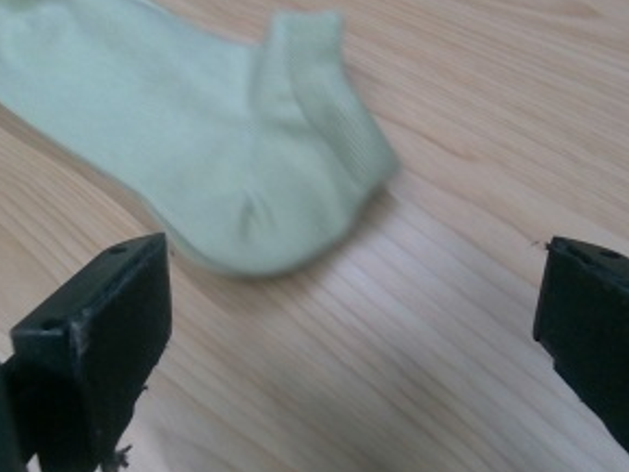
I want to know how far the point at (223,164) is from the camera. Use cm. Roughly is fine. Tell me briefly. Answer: Roughly 16 cm.
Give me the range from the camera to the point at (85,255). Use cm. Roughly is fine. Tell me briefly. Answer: Looks like 15 cm.
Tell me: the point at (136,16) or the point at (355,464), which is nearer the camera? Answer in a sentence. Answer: The point at (355,464) is closer.
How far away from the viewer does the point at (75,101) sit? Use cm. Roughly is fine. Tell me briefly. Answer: About 18 cm from the camera.
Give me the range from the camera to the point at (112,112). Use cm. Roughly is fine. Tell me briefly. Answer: Around 18 cm.
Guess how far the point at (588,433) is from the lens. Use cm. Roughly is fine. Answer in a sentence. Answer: It's about 12 cm away.
